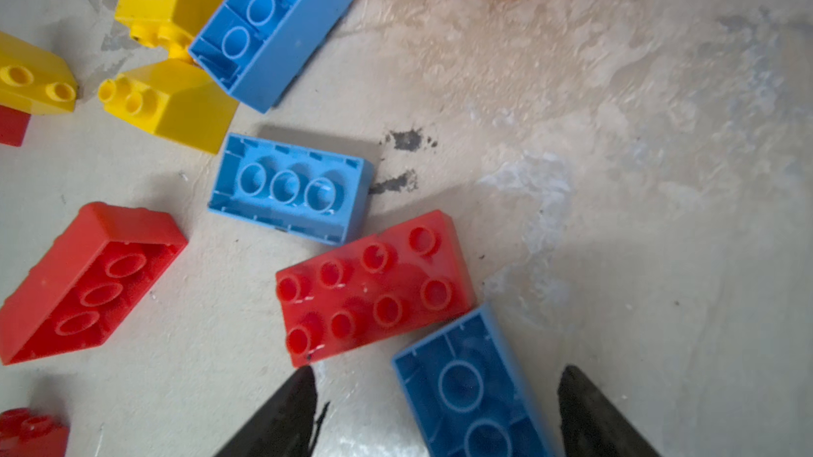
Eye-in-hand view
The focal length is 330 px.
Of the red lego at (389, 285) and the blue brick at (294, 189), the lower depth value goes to the red lego.
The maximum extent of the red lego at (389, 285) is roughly 7 centimetres.
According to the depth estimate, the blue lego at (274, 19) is 13 centimetres from the camera.
